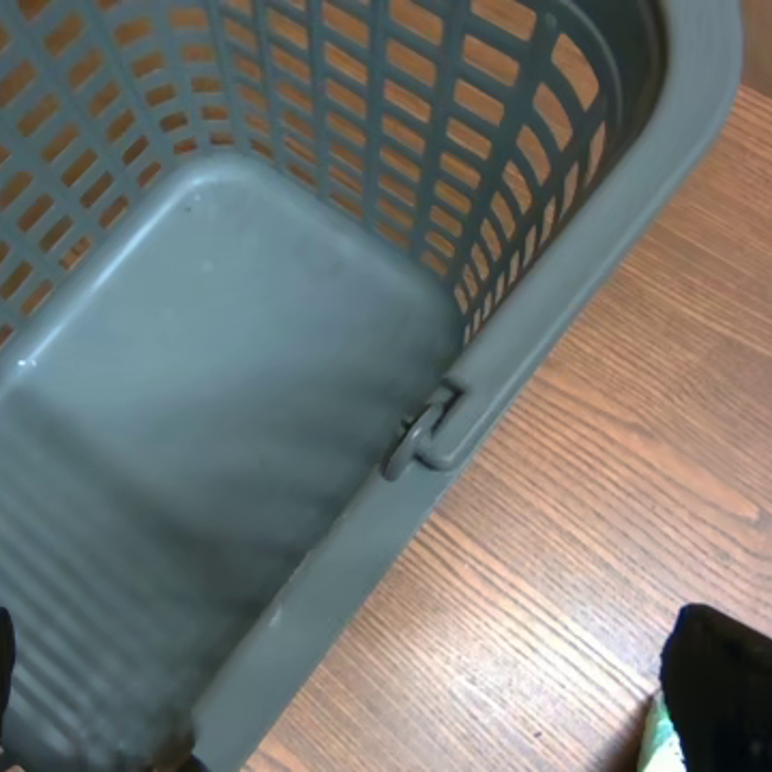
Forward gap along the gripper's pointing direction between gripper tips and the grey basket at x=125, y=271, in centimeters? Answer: 36.7
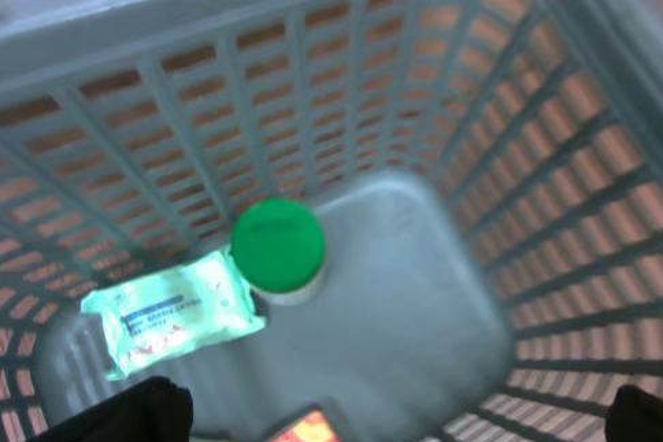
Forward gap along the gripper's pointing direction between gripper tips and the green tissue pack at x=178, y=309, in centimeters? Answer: 22.1
